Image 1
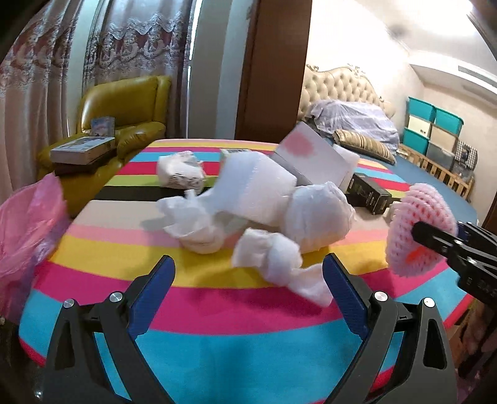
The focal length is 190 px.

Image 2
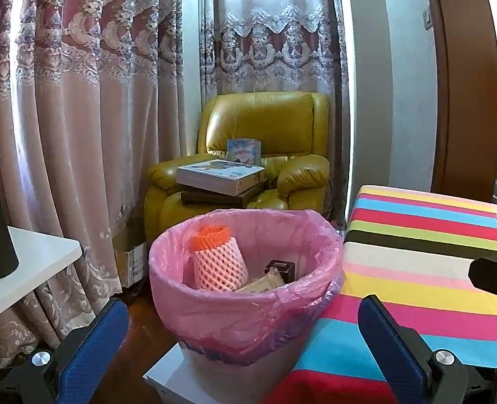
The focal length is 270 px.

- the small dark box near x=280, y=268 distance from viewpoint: 40.9cm
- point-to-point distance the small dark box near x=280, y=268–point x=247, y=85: 180.1cm
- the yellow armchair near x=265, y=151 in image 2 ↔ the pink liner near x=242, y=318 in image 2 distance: 149.8cm
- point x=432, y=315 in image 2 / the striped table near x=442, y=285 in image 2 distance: 6.6cm
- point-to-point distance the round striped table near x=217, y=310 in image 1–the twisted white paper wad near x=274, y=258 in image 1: 6.2cm
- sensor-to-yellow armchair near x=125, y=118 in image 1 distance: 111.9cm
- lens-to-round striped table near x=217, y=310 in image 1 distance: 13.2cm
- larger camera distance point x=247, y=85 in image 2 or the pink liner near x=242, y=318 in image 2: point x=247, y=85 in image 2
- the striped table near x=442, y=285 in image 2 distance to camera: 26.9cm
